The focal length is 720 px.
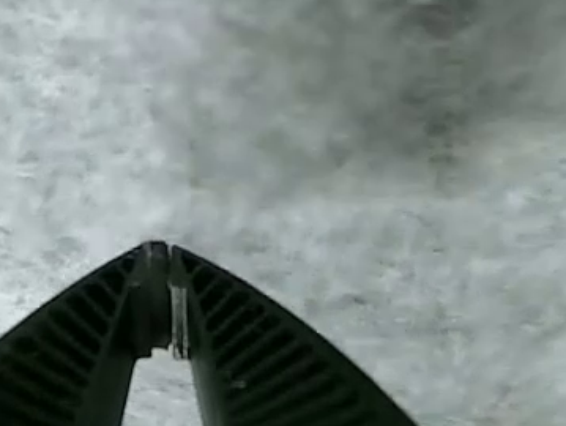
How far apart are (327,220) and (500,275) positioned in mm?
40

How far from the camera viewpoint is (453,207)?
0.141 metres

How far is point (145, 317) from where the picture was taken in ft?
0.382

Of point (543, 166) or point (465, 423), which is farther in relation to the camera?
point (465, 423)

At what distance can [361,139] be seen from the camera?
0.128 metres

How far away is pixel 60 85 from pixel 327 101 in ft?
0.146

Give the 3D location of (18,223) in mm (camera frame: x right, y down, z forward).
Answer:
(-49, 2, 129)

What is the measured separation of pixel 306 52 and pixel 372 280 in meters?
0.055

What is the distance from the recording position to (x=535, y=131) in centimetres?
13.2

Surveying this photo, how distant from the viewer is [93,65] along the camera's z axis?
0.111 meters

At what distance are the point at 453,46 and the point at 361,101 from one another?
0.017m

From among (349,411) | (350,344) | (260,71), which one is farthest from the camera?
(350,344)

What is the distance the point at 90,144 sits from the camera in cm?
12.0

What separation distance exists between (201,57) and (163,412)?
0.091 meters

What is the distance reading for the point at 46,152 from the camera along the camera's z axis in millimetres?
120

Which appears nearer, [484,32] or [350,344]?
[484,32]

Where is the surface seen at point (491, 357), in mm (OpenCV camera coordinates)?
(46, 32, 172)

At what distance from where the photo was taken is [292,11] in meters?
0.110

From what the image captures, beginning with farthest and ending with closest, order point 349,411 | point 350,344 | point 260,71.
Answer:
point 350,344 > point 260,71 > point 349,411

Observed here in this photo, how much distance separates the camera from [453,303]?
0.521 ft

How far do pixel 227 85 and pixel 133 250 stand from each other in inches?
1.32

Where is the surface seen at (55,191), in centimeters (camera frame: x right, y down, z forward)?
(-4.1, -0.4, 12.5)

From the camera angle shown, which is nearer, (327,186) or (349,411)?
(349,411)
